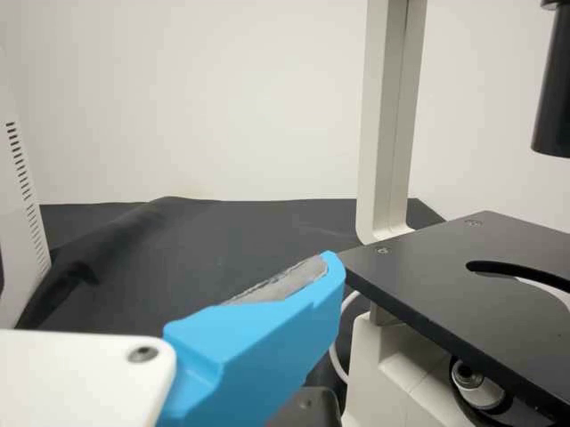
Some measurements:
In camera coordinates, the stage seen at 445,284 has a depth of 243mm.
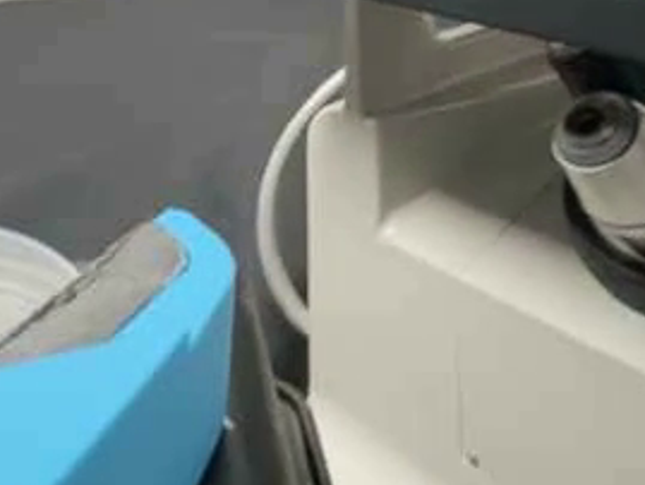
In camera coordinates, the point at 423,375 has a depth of 308mm.
